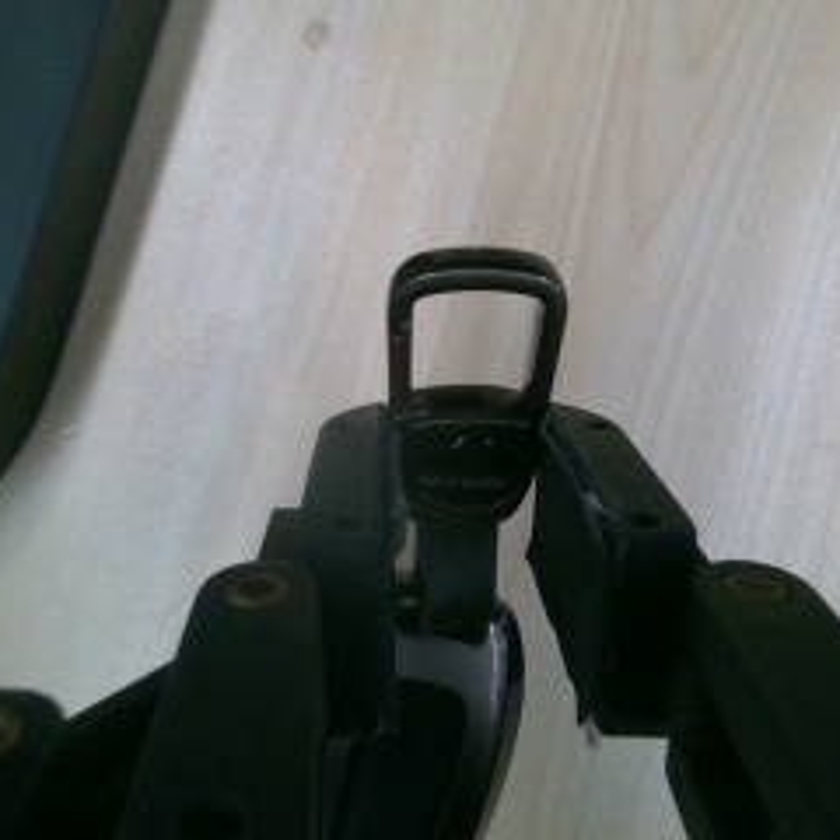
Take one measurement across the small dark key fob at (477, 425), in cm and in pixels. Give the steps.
True size ~ 3.8 cm
Edges: (477, 250), (477, 523)
Size in the image = 523 - 250 = 273 px
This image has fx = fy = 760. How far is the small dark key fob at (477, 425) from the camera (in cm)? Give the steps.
Depth = focal length * true size / size in the image = 760 * 3.8 / 273 = 10.6 cm
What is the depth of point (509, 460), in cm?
10.5
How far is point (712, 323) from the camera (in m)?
0.167
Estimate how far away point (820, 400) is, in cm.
16.8
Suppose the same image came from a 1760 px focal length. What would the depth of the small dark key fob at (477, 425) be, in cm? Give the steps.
Depth = focal length * true size / size in the image = 1760 * 3.8 / 273 = 24.5 cm
